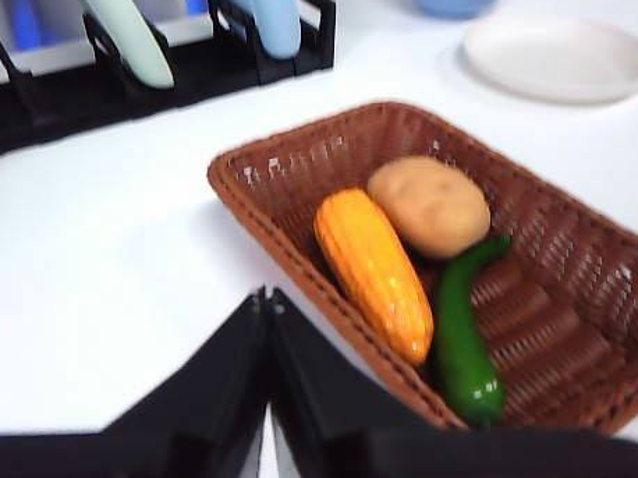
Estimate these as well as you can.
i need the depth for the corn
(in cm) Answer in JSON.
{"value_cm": 39.2}

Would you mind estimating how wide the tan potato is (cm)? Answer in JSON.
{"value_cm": 5.8}

